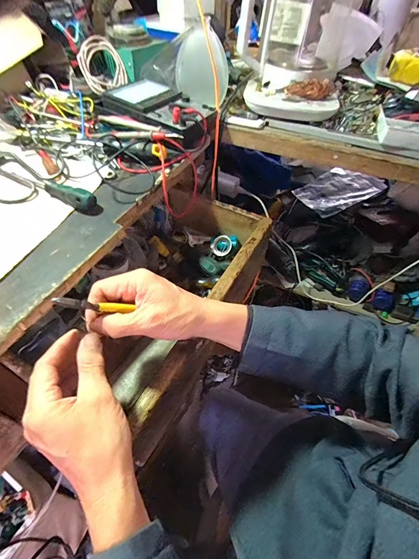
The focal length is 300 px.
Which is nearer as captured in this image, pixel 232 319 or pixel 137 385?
pixel 232 319

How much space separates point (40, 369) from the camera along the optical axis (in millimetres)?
266

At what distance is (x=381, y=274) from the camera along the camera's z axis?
77.5 centimetres

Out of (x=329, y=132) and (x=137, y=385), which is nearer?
(x=137, y=385)

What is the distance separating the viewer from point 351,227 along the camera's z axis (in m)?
0.81

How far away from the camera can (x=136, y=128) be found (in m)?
0.46

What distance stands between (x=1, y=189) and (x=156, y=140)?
0.734 ft

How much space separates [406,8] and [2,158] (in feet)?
7.63

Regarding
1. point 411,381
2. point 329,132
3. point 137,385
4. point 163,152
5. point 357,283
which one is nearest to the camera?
point 411,381

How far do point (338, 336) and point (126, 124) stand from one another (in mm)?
425

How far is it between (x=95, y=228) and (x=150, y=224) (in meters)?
0.22

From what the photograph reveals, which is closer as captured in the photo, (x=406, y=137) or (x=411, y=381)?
(x=411, y=381)

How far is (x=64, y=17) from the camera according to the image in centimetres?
52.8

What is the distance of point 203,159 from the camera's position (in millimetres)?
630

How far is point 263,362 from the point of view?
361 mm

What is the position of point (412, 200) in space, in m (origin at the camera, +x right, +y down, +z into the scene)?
(0.524, -0.203, 0.783)

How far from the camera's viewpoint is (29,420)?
9.58 inches

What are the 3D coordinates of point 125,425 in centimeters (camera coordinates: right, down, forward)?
(-7.3, 12.6, 26.2)

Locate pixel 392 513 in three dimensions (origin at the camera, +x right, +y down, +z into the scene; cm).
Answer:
(12.0, 15.4, 19.9)

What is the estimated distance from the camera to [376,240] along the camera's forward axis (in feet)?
2.62

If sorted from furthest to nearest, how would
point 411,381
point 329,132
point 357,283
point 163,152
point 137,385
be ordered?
point 357,283, point 329,132, point 163,152, point 137,385, point 411,381

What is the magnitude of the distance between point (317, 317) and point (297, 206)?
0.56 meters

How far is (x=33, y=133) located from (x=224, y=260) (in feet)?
1.22
